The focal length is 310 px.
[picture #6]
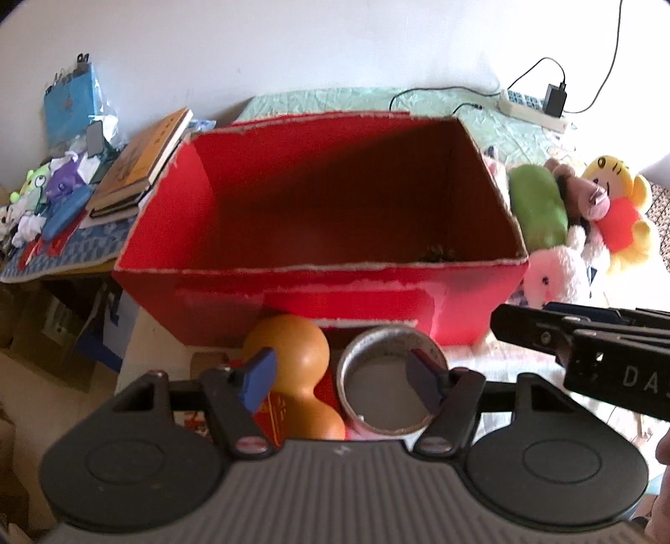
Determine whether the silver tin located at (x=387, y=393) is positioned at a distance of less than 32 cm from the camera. yep
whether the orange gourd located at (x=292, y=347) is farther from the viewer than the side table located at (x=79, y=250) nope
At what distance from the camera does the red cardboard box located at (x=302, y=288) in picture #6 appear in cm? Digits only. 18.8
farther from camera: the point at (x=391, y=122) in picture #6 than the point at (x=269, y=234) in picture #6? nope
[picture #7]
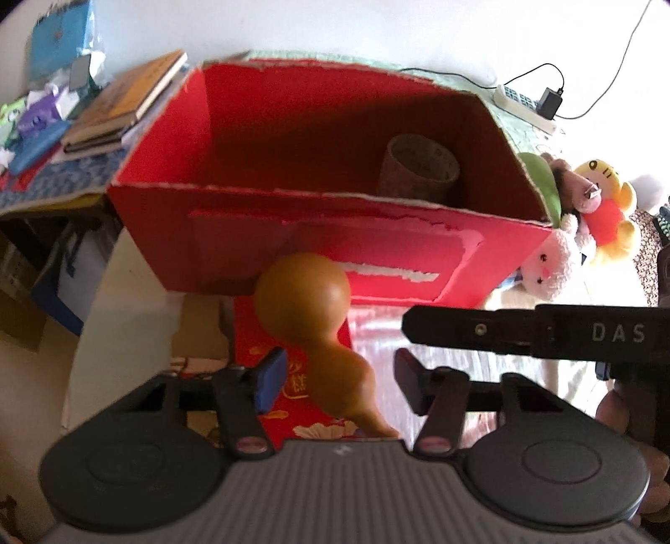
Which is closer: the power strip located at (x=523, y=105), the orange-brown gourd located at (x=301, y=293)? orange-brown gourd
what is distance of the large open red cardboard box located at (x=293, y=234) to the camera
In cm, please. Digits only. 18.3
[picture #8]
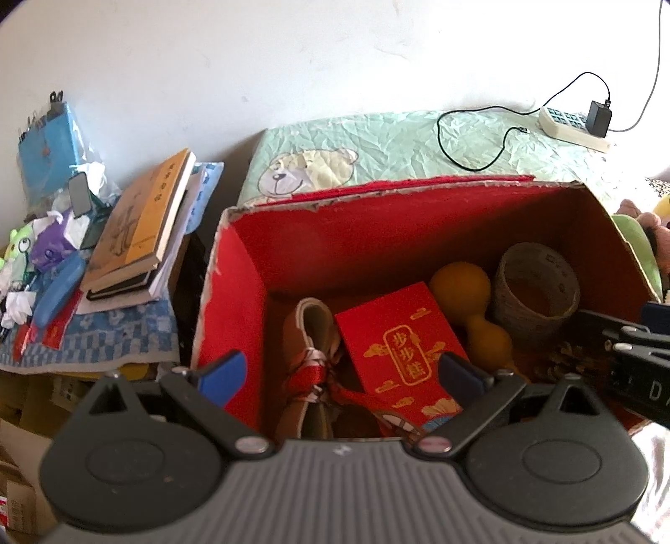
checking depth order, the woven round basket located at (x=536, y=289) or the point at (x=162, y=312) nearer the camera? woven round basket located at (x=536, y=289)
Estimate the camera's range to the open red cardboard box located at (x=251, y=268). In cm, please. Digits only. 25.1
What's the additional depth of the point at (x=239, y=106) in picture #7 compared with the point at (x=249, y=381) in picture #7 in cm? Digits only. 19.0
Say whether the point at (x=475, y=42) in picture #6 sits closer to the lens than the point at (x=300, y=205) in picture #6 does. nope
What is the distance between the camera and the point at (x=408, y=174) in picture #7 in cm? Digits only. 28.8
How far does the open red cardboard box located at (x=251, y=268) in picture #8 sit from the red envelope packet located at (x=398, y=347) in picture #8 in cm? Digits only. 13.4
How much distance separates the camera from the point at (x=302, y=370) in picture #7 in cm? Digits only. 19.5
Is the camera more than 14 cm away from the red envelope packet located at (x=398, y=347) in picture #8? yep
